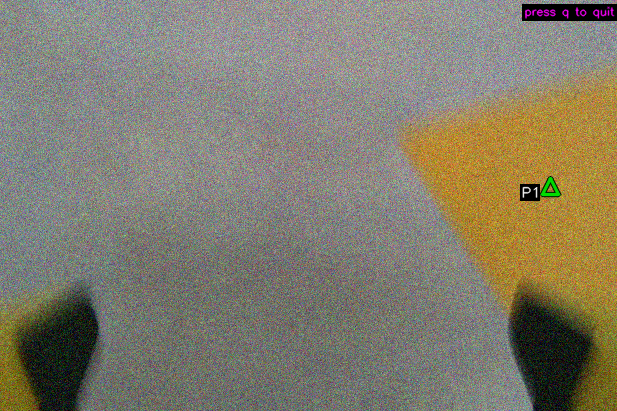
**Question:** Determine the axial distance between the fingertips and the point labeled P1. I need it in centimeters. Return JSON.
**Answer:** {"result_cm": 10.9}

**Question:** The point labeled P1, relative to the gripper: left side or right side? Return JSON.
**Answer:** {"result": "right"}

